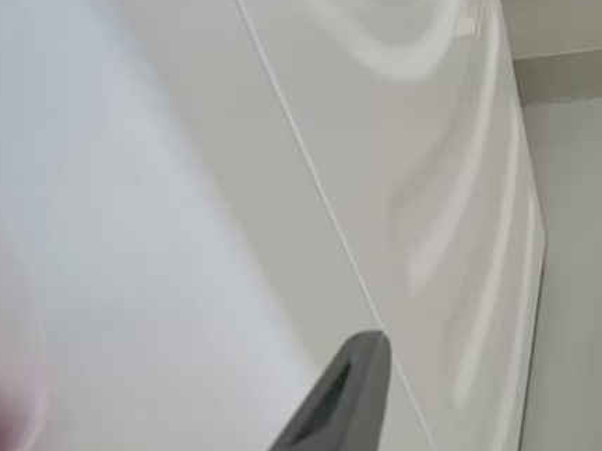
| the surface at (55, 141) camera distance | 8.8 inches. |
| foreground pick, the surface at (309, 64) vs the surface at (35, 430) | The surface at (309, 64). |
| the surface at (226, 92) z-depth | 9.0 inches. |
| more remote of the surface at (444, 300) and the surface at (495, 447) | The surface at (495, 447). |
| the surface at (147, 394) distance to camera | 11.7 inches. |
